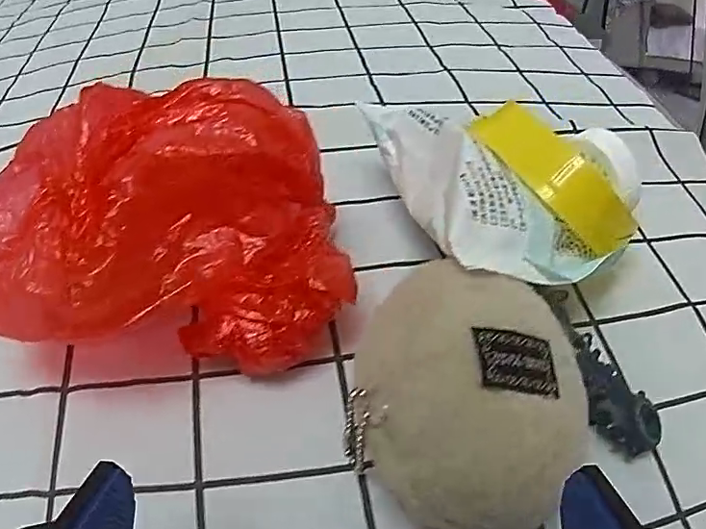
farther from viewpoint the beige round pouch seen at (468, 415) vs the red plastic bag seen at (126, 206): the red plastic bag
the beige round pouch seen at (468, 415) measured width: 6 cm
